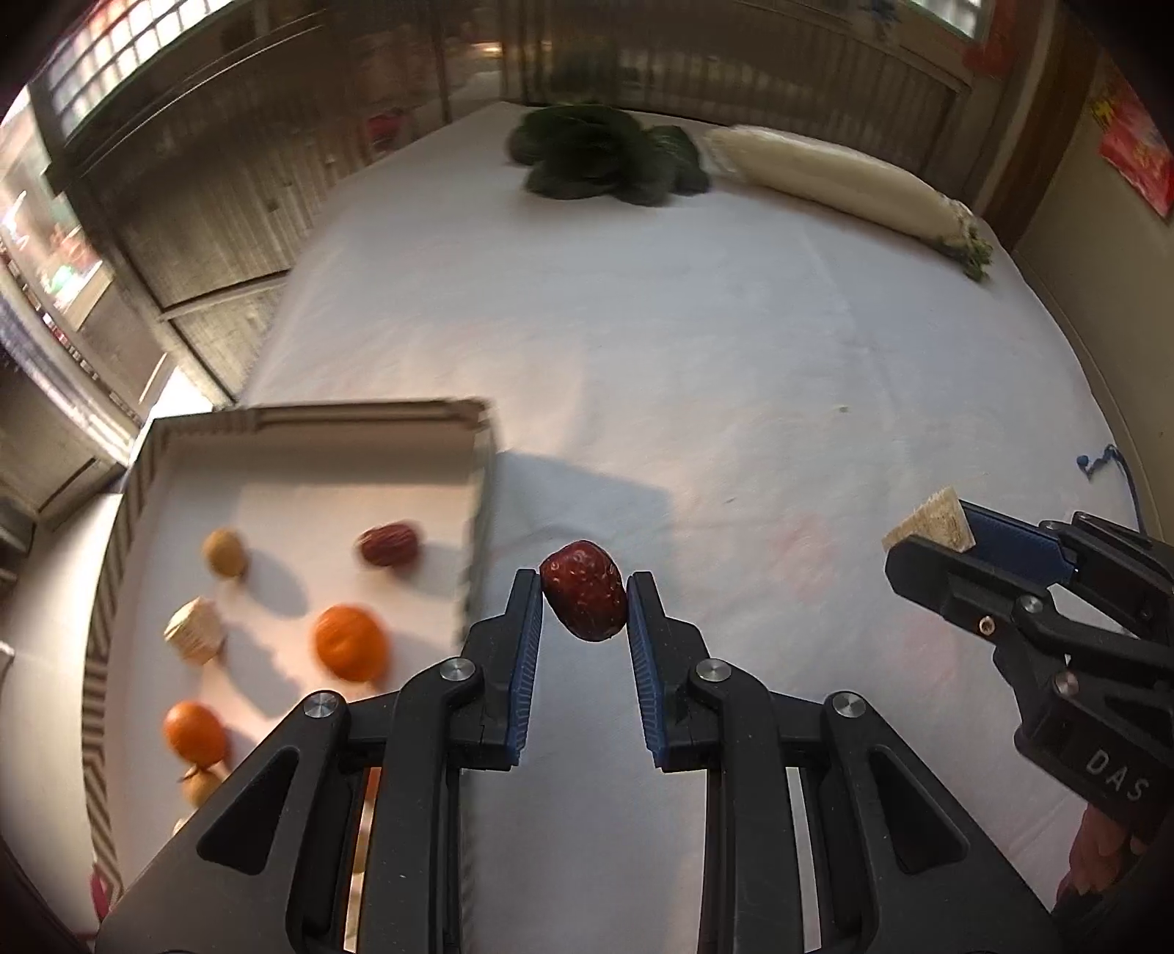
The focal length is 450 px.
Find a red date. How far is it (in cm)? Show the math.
Pixel: (585, 600)
Opposite edges: (564, 546), (609, 638)
Apparent size = √((609 − 564)² + (638 − 546)²) = 102 px
Actual size ≈ 2.8 cm
Distance = focal length × actual size / apparent size = 450 × 2.8 / 102 = 12.4 cm
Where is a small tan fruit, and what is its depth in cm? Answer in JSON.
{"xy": [224, 552], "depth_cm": 16.2}
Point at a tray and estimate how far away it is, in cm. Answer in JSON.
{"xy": [480, 470], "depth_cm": 16.5}
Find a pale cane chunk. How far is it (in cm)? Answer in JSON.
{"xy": [930, 519], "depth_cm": 10.4}
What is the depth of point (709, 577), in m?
0.182
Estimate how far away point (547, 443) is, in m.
0.211
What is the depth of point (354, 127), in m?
0.408
